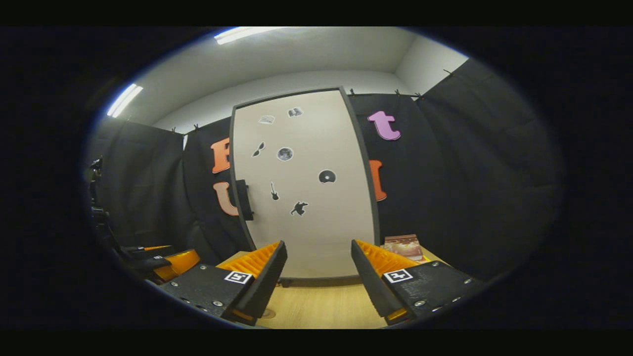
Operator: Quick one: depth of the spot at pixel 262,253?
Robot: Roughly 0.116 m.
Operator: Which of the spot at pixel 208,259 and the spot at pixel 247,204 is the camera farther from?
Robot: The spot at pixel 208,259.
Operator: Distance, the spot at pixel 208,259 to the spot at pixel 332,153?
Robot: Roughly 1.058 m.
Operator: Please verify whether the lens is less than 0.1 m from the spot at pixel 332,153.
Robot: No.
